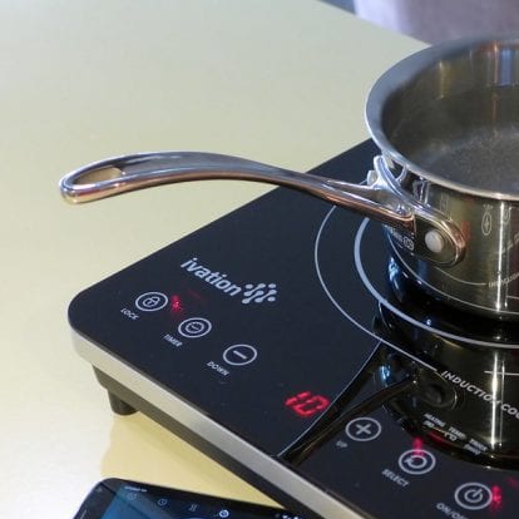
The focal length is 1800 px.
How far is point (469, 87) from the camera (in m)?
0.941
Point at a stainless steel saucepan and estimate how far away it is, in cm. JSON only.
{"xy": [503, 169], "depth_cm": 91.2}
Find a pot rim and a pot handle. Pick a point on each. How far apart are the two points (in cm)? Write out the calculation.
Pot rim: at (518, 43), depth ≈ 93.3 cm
Pot handle: at (350, 196), depth ≈ 83.5 cm
Offset across the image ≈ 11.9 cm
Depth offset = 93.3 - 83.5 = 9.8 cm
Total distance = √(offset across the image² + depth offset²) = √(11.9² + 9.8²) = 15.4 cm
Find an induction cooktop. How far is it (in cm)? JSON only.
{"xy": [451, 381], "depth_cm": 84.7}
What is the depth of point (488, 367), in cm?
85.5
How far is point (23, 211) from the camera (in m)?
1.055
